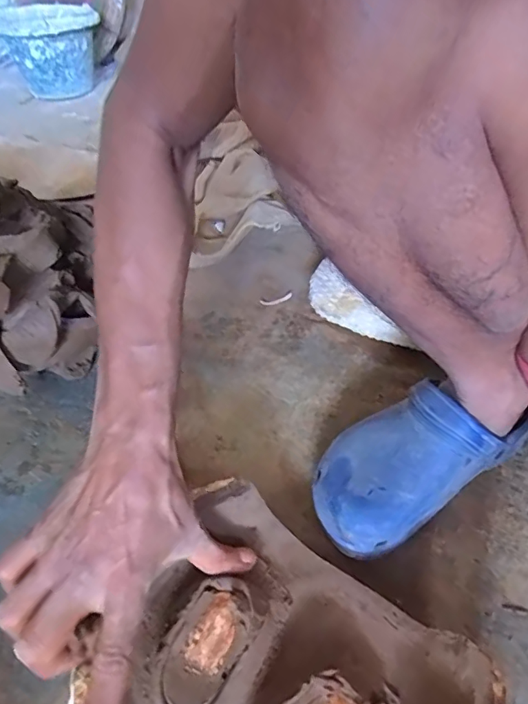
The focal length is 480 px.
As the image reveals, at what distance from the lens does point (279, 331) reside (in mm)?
628

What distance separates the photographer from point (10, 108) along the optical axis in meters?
1.152

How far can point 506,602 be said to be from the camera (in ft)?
1.300

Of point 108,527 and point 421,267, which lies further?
point 108,527

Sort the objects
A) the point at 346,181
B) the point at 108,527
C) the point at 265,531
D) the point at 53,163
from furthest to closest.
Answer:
1. the point at 53,163
2. the point at 265,531
3. the point at 108,527
4. the point at 346,181

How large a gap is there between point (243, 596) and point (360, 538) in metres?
0.109

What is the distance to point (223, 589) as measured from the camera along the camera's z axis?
34.5cm

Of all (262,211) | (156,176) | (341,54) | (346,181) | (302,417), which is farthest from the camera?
(262,211)

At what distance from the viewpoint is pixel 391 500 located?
404mm

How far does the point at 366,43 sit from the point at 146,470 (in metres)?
0.265

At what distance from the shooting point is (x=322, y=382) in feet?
1.855

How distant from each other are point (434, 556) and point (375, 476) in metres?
0.092

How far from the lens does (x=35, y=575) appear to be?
0.985 feet

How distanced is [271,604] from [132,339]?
0.728 ft

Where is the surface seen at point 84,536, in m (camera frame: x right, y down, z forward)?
(-0.115, 0.119, 0.303)

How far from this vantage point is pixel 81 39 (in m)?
1.137

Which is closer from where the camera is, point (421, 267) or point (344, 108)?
point (344, 108)

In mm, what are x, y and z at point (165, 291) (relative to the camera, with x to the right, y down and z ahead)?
(-71, -43, 349)

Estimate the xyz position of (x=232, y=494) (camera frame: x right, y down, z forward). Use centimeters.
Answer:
(-2.6, 11.6, 38.9)

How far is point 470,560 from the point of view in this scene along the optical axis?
1.382 ft

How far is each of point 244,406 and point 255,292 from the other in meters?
0.204

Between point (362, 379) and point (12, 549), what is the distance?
39.7 centimetres

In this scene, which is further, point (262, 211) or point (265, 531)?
point (262, 211)
